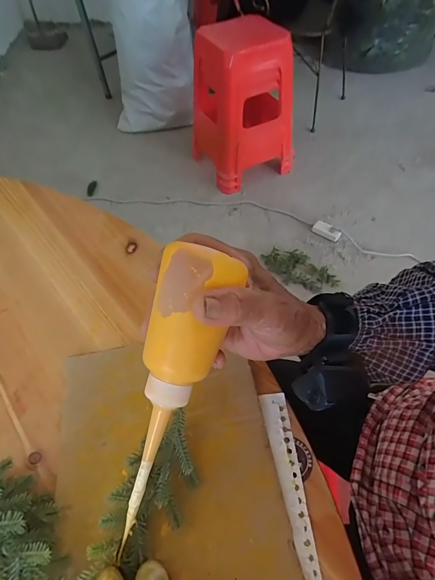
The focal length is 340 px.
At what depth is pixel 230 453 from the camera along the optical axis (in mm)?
255

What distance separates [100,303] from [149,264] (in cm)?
6.9

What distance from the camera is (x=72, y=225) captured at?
42.7cm

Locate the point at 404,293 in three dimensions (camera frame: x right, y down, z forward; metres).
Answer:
(0.169, 0.004, 0.303)

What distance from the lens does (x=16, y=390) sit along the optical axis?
30.6 cm

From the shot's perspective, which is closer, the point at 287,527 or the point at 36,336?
the point at 287,527

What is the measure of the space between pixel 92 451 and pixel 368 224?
1.533 metres

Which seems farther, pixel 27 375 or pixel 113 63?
pixel 113 63

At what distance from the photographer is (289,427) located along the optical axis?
270mm

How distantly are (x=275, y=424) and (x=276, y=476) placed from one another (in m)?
0.039

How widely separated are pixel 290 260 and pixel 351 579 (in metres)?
1.162

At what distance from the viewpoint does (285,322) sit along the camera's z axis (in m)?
0.224

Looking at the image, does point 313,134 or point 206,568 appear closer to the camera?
point 206,568

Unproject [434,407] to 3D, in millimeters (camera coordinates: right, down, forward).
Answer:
(239, 129, 361)

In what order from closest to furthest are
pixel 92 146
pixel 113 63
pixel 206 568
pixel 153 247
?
pixel 206 568, pixel 153 247, pixel 92 146, pixel 113 63

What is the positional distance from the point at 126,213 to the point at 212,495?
146.4 centimetres

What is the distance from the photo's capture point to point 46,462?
26.5 centimetres

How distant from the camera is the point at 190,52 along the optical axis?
1.617m

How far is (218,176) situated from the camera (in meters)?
1.561

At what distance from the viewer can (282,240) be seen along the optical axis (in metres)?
1.422

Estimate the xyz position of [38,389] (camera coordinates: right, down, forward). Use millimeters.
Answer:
(-164, 91, 305)

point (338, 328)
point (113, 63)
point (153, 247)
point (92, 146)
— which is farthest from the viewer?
point (113, 63)

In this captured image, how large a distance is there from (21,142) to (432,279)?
192.5 cm
